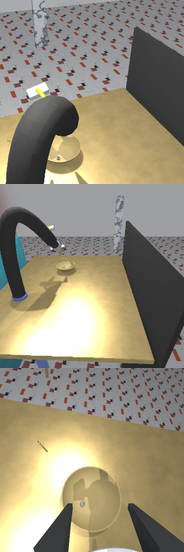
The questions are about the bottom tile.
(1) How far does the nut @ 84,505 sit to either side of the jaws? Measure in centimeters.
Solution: left 2.0
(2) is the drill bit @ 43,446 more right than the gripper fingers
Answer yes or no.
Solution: No
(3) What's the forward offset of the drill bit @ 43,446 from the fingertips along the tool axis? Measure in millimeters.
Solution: 227
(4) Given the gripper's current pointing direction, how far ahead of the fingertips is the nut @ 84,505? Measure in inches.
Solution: 4.6
